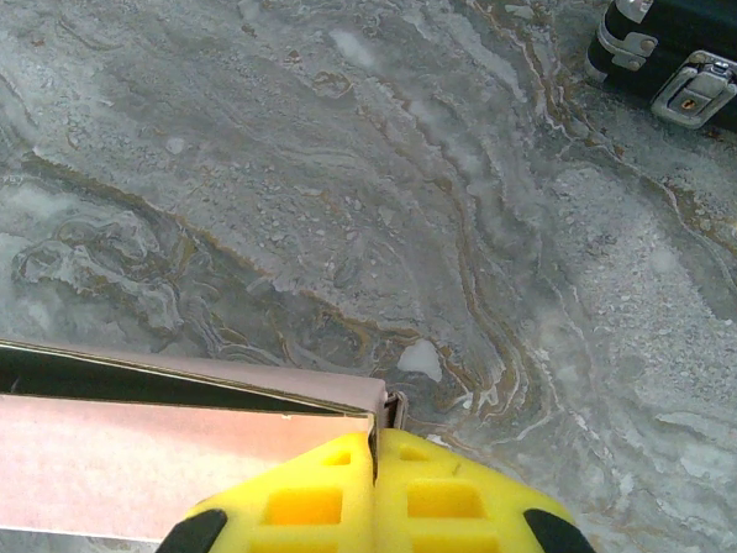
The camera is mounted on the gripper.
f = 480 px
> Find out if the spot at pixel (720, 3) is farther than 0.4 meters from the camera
Nope.
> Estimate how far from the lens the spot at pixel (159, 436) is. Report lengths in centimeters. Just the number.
10.7
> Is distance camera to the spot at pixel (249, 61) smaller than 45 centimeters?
Yep.
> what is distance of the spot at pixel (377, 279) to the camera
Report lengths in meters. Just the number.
0.243
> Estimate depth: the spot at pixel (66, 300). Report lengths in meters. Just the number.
0.254
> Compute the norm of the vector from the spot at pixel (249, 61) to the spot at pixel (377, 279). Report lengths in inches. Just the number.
5.9
